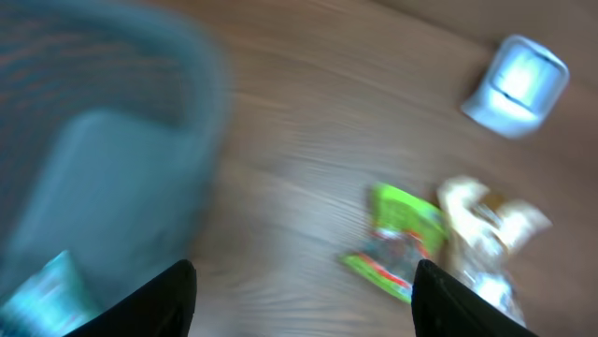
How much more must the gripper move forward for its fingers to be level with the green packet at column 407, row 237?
30.1 cm in the pointing direction.
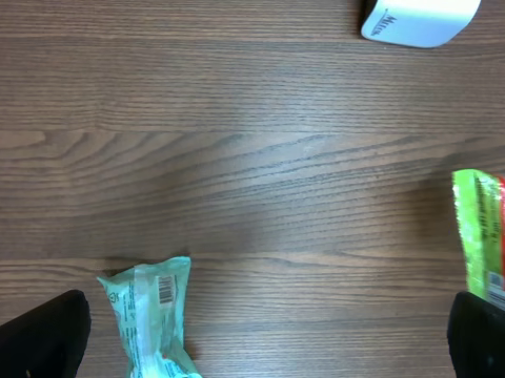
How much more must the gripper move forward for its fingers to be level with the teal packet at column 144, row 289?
16.6 cm in the pointing direction.
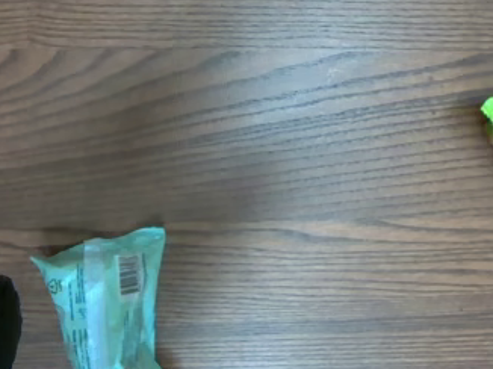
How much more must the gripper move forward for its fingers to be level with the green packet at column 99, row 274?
16.6 cm in the pointing direction.
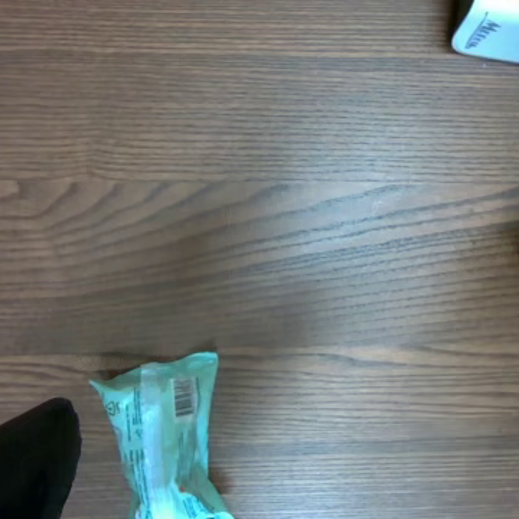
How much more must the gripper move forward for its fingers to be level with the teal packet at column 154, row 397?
16.6 cm in the pointing direction.
